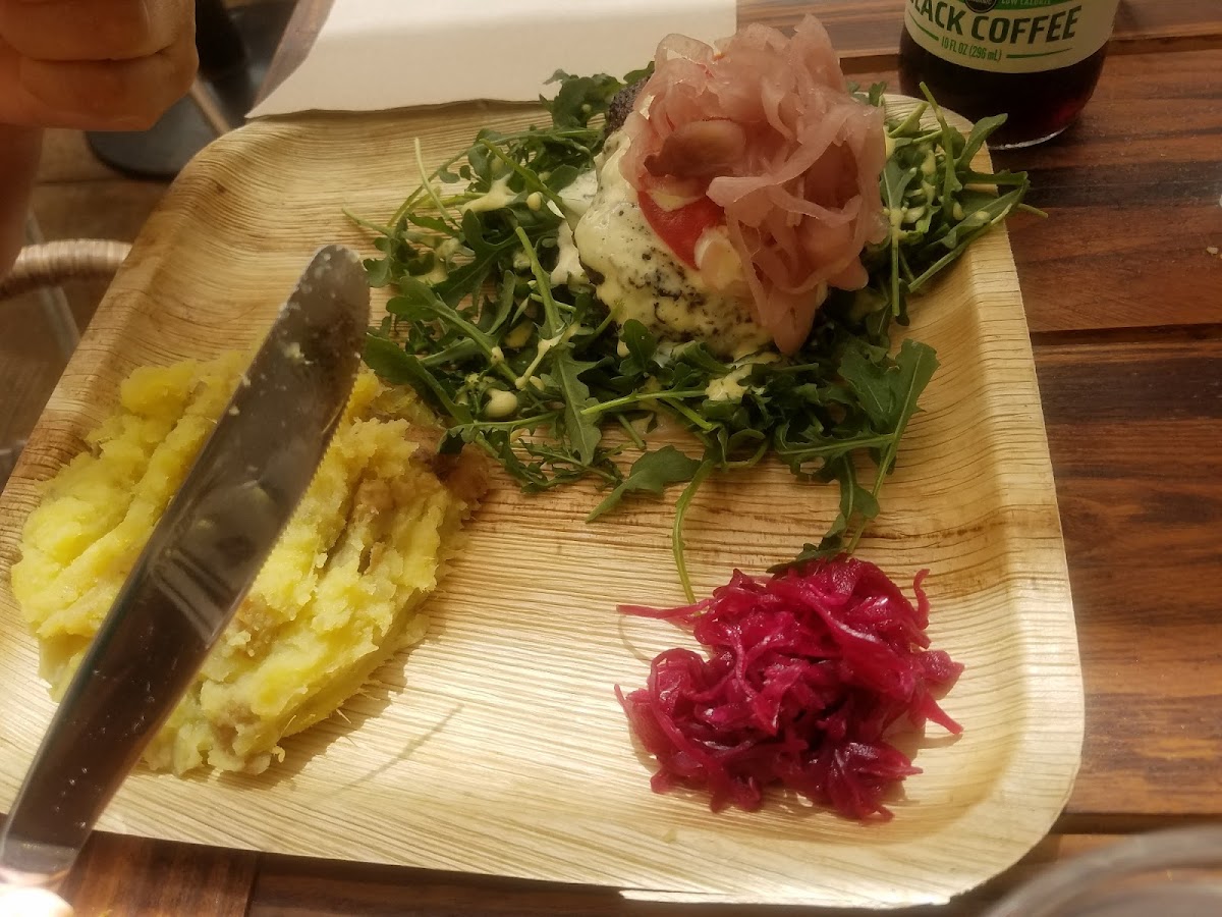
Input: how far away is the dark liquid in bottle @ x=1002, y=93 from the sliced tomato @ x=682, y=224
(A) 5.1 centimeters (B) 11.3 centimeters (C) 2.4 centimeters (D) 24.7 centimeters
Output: B
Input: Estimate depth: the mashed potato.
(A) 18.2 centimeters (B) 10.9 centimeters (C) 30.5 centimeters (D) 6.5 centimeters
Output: C
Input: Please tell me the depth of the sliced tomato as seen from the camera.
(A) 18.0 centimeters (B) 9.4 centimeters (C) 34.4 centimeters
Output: C
